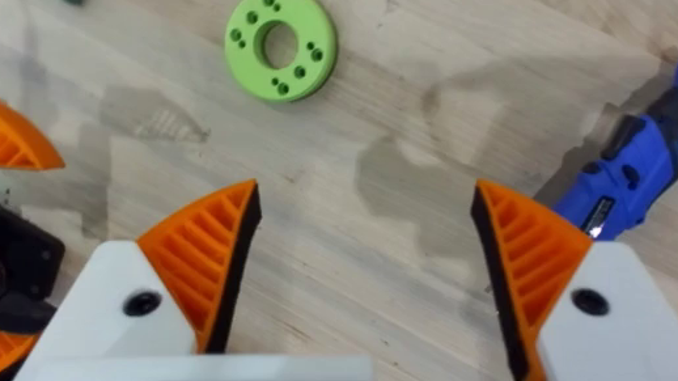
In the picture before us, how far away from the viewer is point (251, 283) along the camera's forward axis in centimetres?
44.6

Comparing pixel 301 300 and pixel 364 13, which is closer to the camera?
pixel 364 13

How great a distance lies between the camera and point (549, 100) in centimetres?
35.6

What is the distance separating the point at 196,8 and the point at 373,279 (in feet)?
0.908

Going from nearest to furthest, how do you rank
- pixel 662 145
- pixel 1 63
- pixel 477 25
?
pixel 662 145
pixel 477 25
pixel 1 63

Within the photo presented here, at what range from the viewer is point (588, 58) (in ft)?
1.128

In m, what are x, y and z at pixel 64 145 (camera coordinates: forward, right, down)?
(0.461, -0.260, -0.043)

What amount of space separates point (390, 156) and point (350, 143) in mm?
36

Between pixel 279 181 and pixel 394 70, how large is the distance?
0.449 ft

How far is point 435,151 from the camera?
0.383 meters

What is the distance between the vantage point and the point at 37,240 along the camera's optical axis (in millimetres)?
467

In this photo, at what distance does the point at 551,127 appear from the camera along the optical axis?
0.360m

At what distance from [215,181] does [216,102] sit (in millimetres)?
70

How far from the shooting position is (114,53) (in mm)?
430

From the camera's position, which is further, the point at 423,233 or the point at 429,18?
the point at 423,233

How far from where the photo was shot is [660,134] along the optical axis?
312 mm

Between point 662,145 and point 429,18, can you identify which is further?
point 429,18

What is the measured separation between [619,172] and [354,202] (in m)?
0.200

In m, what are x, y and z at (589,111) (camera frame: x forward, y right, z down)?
(0.351, 0.188, -0.059)

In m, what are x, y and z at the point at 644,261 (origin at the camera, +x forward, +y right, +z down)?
(0.366, 0.236, 0.055)

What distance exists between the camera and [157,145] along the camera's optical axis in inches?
17.27

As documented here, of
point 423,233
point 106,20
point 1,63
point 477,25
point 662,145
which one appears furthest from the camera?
point 1,63

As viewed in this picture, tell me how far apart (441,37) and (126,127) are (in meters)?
0.291
